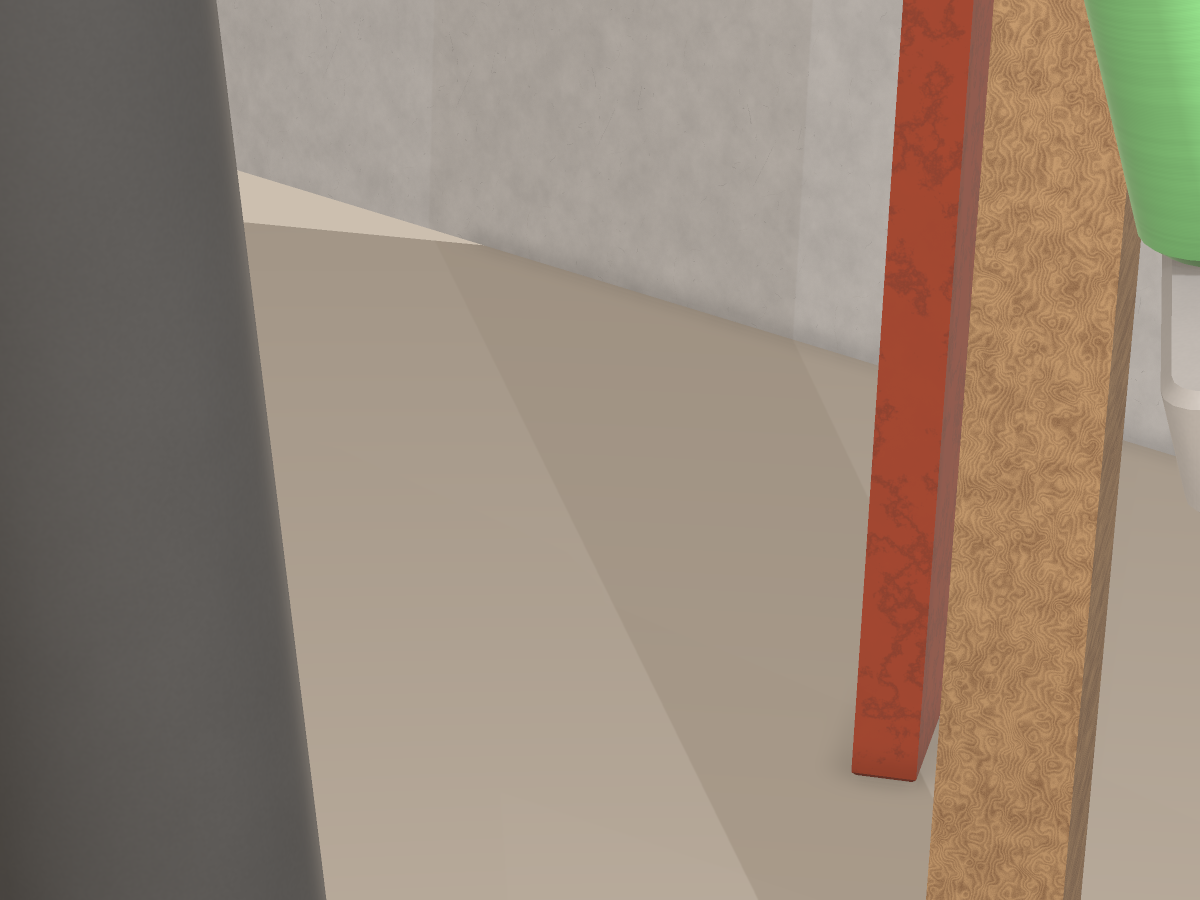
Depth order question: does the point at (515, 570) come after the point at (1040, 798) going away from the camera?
yes
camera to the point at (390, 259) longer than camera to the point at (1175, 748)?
yes
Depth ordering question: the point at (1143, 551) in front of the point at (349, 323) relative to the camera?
yes
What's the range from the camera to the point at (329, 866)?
9.8 feet
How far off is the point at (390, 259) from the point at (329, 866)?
7.2 feet
